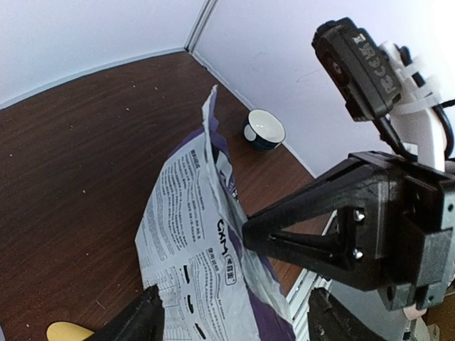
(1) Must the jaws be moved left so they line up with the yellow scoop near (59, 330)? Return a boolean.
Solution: True
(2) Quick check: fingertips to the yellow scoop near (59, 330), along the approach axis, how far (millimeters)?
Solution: 57
